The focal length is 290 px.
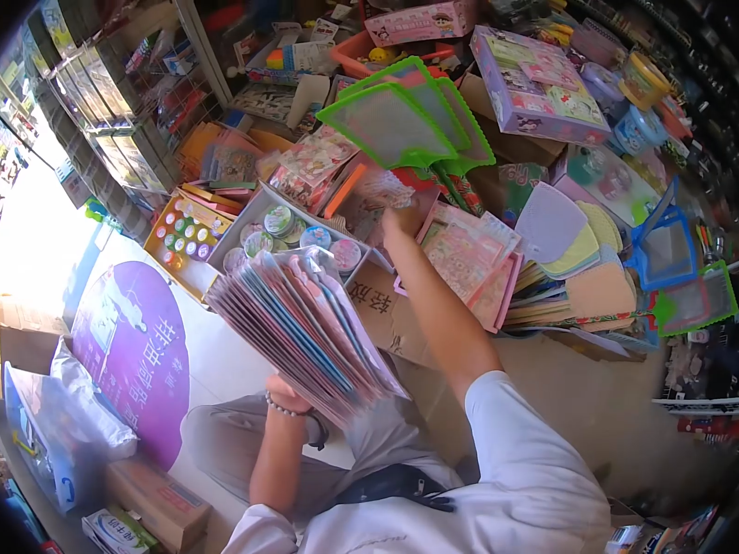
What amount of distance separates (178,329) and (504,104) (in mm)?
1180

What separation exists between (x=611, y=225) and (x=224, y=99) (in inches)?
43.32

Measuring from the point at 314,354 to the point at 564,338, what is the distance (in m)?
1.049

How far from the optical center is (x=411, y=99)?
0.351 m

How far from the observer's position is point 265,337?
0.265m

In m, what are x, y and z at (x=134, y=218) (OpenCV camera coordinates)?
(-0.843, -0.206, 0.740)

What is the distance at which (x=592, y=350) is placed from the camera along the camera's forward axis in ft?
2.803

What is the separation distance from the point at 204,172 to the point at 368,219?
44.8 centimetres

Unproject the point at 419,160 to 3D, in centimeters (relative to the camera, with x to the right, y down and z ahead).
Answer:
(9.5, -22.3, 50.7)

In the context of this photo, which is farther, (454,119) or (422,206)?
(422,206)

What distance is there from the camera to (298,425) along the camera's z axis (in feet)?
1.262

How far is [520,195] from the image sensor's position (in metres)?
0.560

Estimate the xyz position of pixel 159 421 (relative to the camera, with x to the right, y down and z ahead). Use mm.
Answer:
(-845, 584, 799)

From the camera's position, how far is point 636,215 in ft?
1.780

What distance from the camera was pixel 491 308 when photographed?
1.961 feet

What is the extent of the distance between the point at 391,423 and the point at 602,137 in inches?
28.71

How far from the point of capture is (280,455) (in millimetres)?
352

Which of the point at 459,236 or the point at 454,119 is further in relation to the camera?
the point at 459,236

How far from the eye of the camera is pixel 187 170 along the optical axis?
0.667m

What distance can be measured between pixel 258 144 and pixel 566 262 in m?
0.862
